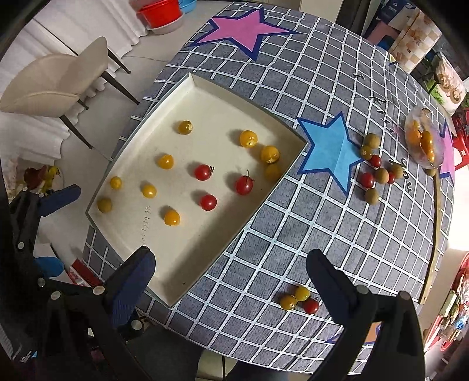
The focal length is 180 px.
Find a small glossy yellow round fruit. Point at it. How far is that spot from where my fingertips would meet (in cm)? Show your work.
Where the fingertips would meet: pixel (231, 249), depth ≈ 12.9 cm
Small glossy yellow round fruit: pixel (269, 154), depth ≈ 22.0 cm
Forward = object depth − fingertip depth = 22.0 − 12.9 = 9.1 cm
Right of the fingertips ≈ 4.9 cm
Down from the fingertips ≈ -9.5 cm
Straight-line distance = √(forward² + right² + down²) = √(9.1² + 4.9² + (-9.5)²) = 14.0 cm
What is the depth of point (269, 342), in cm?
22.4
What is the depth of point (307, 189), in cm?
23.5
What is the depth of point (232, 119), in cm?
25.0
